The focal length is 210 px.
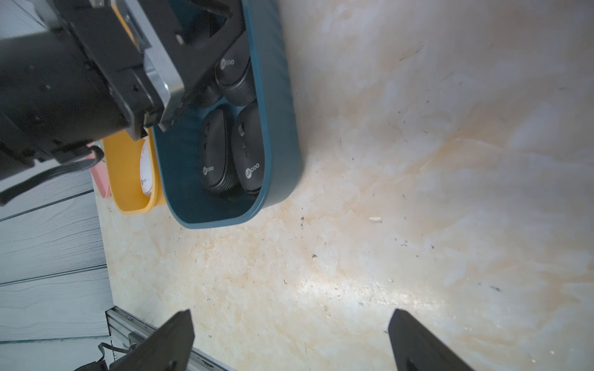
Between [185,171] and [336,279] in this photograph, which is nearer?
[336,279]

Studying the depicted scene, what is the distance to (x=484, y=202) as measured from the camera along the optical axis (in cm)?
13.1

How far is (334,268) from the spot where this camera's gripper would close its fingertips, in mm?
109

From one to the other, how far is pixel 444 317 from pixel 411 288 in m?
0.03

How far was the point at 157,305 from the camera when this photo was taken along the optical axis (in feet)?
1.43

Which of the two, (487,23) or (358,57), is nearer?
(487,23)

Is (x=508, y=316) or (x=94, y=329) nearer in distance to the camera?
(x=508, y=316)

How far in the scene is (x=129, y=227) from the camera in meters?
0.48

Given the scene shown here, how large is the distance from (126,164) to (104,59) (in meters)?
0.29

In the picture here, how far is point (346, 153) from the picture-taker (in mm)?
177

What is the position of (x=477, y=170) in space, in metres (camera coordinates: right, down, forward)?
(0.116, -0.015, 0.131)

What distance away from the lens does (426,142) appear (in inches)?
5.71

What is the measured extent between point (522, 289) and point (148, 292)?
58.1 cm

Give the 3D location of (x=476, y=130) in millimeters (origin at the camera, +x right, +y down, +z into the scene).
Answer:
(114, -38, 130)

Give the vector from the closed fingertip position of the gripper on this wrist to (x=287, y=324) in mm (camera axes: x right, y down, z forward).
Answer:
(-7, 88, 143)

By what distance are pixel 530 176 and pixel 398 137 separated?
0.07 m

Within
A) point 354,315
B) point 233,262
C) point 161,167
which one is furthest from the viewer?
point 233,262

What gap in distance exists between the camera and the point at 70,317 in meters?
0.60

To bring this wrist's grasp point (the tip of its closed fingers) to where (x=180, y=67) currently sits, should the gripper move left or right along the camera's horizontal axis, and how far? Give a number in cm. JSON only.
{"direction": "left", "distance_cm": 6.3}

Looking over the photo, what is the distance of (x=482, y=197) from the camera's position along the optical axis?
0.13 metres

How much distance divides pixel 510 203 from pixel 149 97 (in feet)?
0.72

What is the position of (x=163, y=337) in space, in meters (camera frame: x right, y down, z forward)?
(-0.046, 0.047, 0.074)

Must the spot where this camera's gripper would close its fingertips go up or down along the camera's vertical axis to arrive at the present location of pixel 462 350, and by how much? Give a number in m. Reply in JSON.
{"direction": "down", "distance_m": 0.051}

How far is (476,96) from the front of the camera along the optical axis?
0.13 meters

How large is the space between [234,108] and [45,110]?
0.15 metres

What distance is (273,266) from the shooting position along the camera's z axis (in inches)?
9.46

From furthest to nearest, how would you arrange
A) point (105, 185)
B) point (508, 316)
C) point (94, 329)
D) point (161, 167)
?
point (94, 329), point (105, 185), point (161, 167), point (508, 316)
